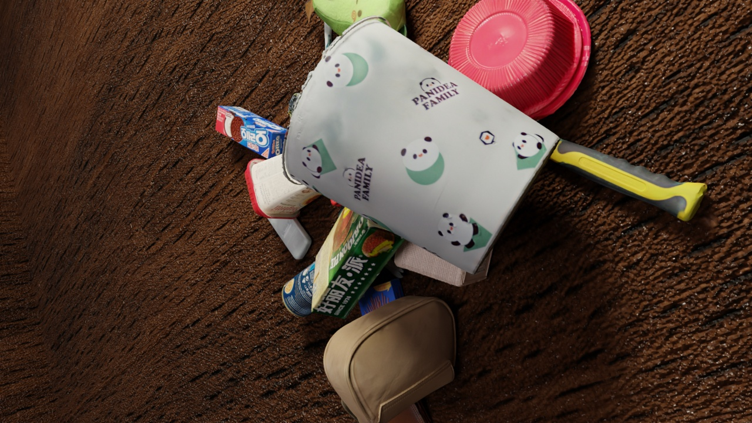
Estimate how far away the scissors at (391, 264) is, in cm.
90.0
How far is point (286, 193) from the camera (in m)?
0.93
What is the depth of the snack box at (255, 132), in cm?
110.4
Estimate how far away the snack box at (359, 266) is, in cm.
82.2
